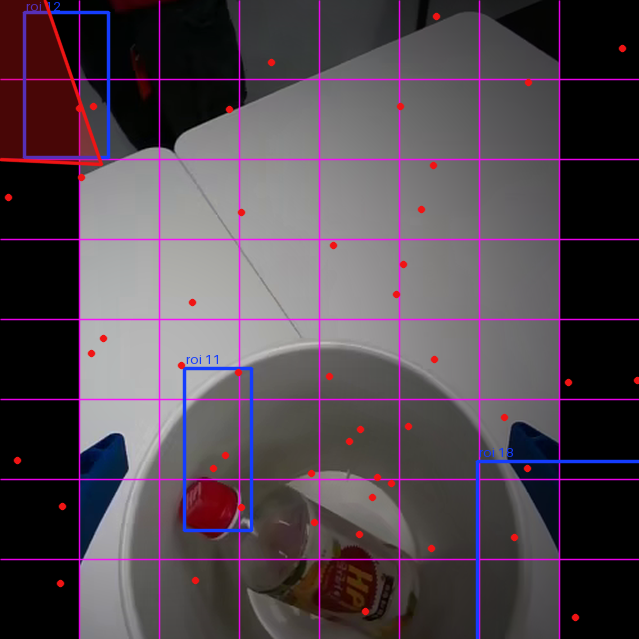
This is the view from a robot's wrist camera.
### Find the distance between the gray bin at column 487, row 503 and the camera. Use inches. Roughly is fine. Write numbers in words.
eleven inches

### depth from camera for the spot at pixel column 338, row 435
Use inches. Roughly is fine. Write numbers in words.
sixteen inches

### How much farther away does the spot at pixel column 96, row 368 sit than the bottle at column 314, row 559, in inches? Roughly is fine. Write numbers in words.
ten inches

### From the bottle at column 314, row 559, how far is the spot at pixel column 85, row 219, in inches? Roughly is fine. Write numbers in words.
twenty-two inches

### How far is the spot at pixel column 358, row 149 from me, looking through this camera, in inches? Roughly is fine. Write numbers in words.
twenty-eight inches

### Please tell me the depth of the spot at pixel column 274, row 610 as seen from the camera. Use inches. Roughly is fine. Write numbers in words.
seventeen inches

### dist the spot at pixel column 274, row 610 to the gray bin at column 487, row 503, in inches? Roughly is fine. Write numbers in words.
ten inches

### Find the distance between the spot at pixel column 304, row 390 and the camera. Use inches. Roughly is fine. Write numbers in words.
fourteen inches

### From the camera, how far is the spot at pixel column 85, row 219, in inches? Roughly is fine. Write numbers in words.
twenty-six inches

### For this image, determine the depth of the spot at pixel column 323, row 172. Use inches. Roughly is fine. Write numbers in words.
twenty-seven inches

